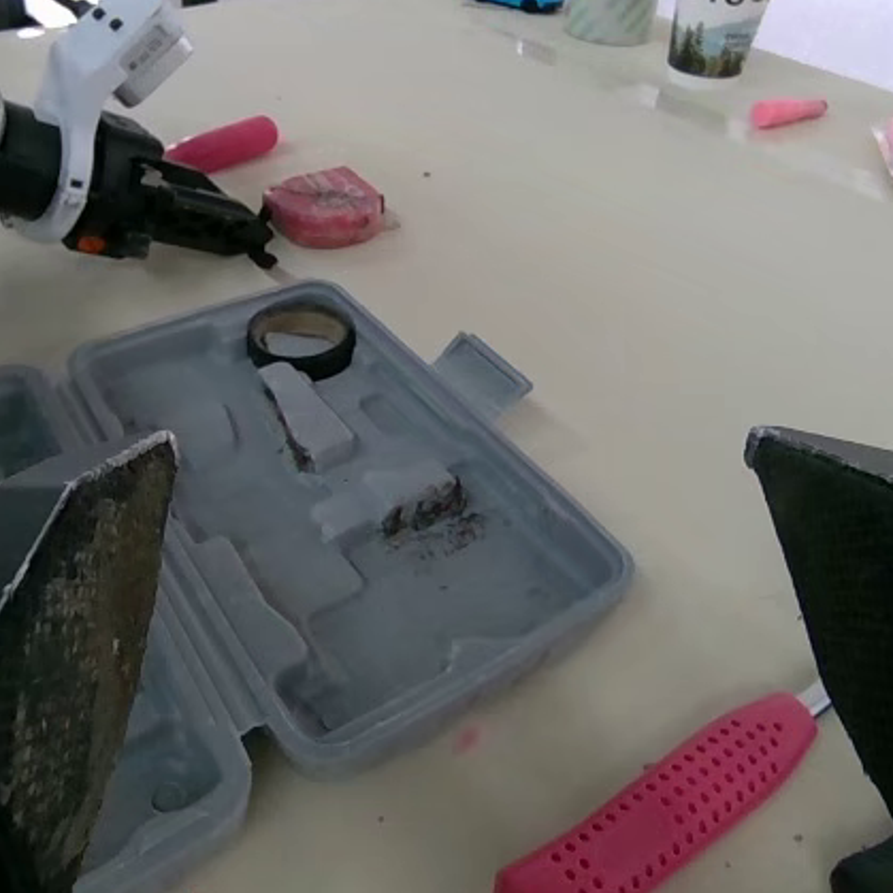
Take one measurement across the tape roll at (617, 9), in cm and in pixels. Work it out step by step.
Actual size: about 7.3 cm
Edge pixels: (571, 3), (653, 14)
Size in pixels = sqrt((653 - 571)^2 + (14 - 3)^2) = 83 px
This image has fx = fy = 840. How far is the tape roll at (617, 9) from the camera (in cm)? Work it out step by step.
Depth = focal length * actual size / size in pixels = 840 * 7.3 / 83 = 73.9 cm
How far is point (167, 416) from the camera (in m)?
0.316
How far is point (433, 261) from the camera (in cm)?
44.5
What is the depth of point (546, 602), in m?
0.255
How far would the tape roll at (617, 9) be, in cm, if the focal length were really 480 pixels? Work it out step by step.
Depth = focal length * actual size / size in pixels = 480 * 7.3 / 83 = 42.2 cm
